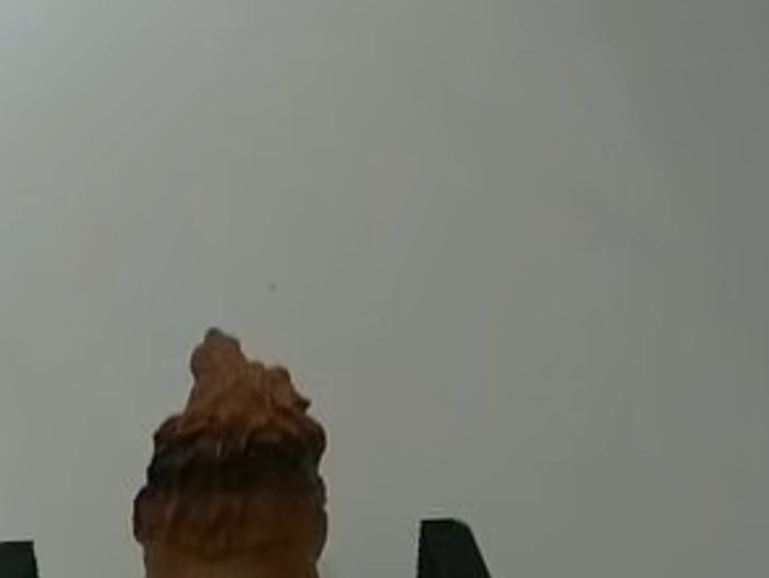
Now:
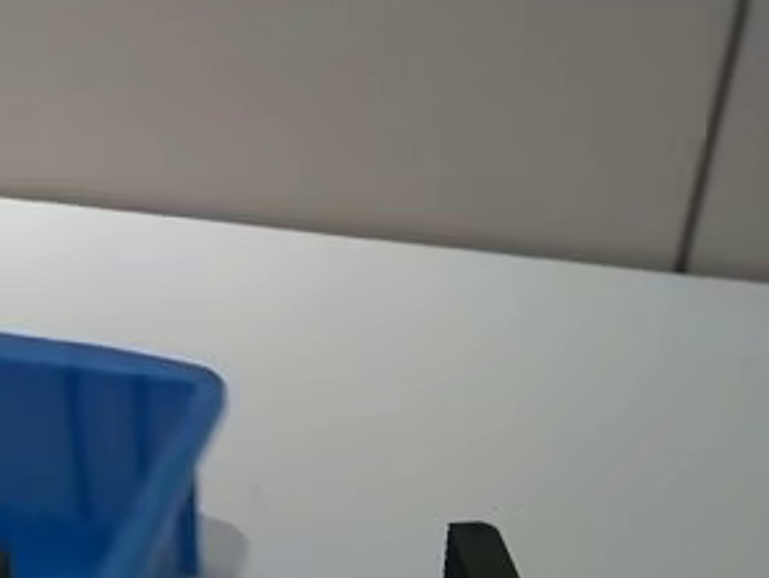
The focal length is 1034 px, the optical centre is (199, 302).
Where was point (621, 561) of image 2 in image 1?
[141, 150]
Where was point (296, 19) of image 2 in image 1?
out of view
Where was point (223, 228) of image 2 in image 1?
out of view
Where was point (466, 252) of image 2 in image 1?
out of view
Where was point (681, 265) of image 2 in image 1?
out of view
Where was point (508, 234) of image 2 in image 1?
out of view
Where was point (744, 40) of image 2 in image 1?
out of view
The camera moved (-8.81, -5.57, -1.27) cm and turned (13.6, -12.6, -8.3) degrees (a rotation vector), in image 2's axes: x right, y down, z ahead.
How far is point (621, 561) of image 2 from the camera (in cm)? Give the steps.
Same point in image 1: (141, 150)
Lens distortion: small
With the camera's turn undone = (141, 150) rotated by (-13.6, 12.6, 8.3) degrees = (375, 406)
Shift in x = 375 - 621 = -246 px
Pixels from centre = 375 - 199 = 176 px
Depth = (focal length · move right - pixels from centre · move ahead) / shift = (1034 · (-8.81) - 176 · (-1.27)) / (-246) = (-9109.54 - (-223.52)) / (-246) = -8886.02 / (-246) = 36.1 cm
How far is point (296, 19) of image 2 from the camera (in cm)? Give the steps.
Same point in image 1: out of view, so can't triangulate
Estimated depth ≈ 52.3 cm
